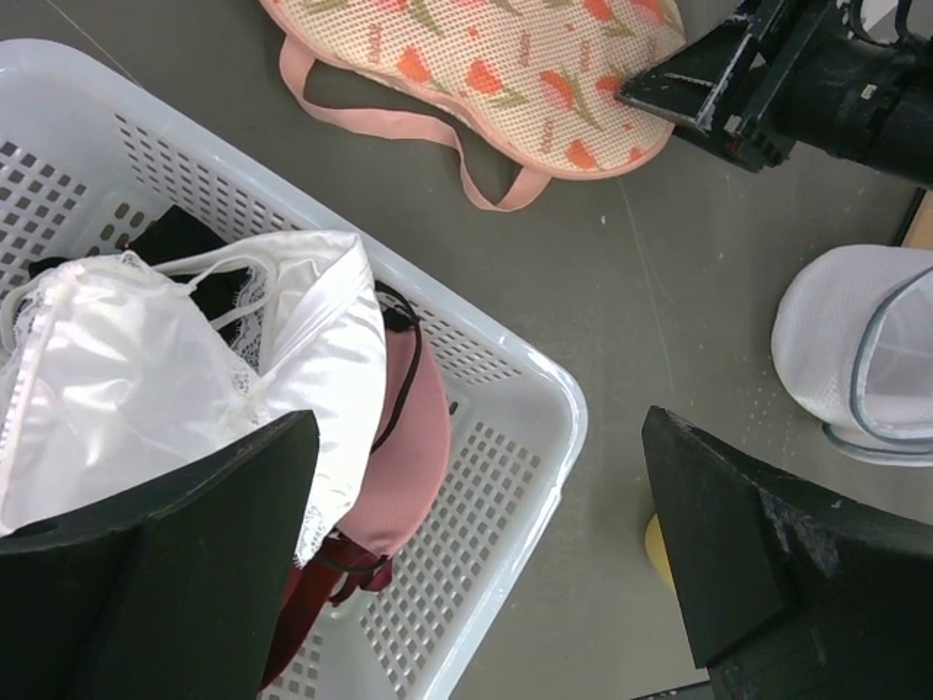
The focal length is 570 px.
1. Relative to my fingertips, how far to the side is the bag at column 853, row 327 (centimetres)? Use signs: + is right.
27.5
